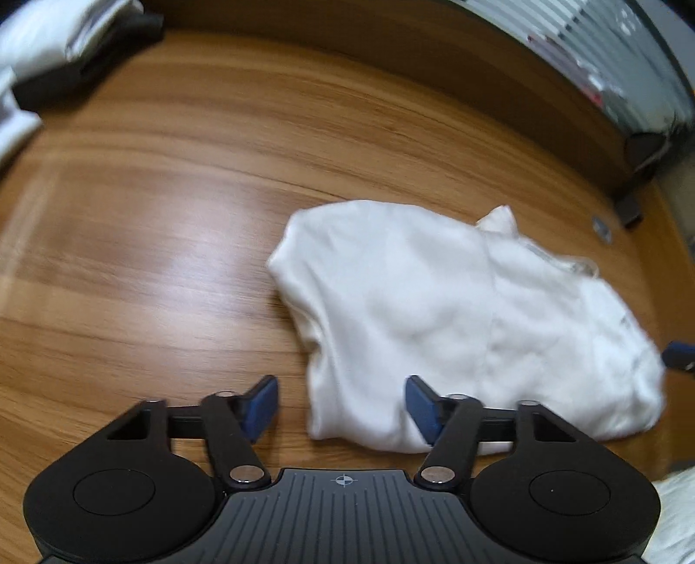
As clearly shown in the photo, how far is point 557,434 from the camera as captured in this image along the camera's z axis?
0.071 metres

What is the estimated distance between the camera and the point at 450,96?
386 millimetres

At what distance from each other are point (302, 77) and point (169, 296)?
27.7 cm

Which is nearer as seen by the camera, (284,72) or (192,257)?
(192,257)

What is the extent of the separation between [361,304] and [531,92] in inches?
17.61

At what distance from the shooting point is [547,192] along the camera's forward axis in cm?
39.6

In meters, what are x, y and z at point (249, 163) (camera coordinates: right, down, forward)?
(-0.075, -0.103, 0.228)

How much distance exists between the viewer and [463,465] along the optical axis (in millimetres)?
63

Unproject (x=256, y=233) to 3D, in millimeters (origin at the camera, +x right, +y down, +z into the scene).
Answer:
(-61, -43, 210)

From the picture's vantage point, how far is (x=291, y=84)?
28.3 centimetres

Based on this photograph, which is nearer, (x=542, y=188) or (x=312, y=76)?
(x=312, y=76)

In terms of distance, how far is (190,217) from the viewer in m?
0.196

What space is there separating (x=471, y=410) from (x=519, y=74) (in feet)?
1.552

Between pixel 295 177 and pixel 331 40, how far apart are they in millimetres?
224

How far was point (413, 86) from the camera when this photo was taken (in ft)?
1.192

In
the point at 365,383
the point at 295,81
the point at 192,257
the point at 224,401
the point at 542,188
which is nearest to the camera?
the point at 224,401

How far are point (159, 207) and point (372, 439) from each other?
0.644ft

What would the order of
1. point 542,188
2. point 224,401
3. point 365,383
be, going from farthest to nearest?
point 542,188
point 365,383
point 224,401

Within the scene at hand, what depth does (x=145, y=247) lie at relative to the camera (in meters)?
0.176

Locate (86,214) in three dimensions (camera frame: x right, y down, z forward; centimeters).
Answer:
(-18.2, -5.8, 16.6)

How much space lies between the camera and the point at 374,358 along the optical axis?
0.160 metres

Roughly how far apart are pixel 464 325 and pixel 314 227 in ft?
0.333
